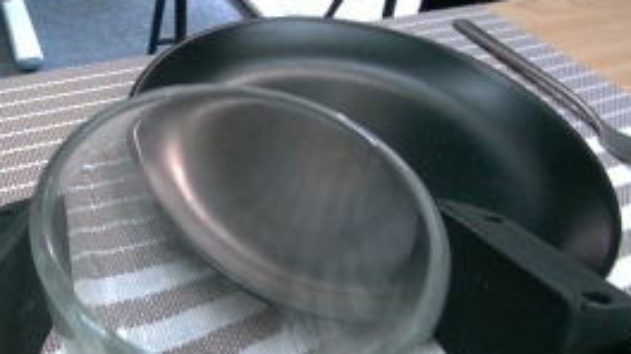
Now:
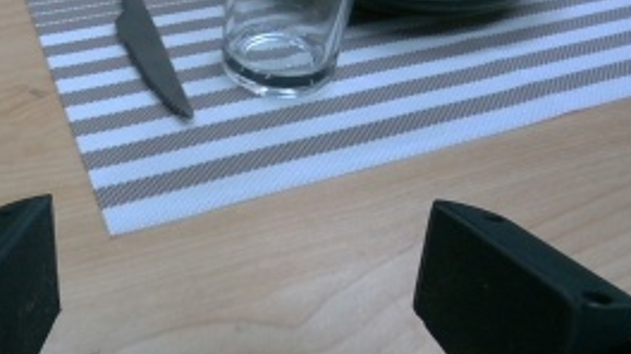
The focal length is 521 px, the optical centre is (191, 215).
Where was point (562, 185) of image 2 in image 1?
out of view
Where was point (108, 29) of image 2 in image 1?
out of view
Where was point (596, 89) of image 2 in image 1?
out of view
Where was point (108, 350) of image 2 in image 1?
out of view
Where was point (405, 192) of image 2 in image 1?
out of view
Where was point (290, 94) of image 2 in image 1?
out of view
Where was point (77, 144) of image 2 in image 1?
out of view
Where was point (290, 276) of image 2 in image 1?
out of view
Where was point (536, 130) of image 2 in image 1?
out of view
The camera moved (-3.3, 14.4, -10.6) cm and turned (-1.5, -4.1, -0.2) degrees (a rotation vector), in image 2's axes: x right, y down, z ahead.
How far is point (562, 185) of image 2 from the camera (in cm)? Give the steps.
Same point in image 1: out of view, so can't triangulate
Depth by eye ~ 21.6 cm
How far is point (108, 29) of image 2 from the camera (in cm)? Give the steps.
Same point in image 1: out of view, so can't triangulate
Depth by eye ~ 29.1 cm
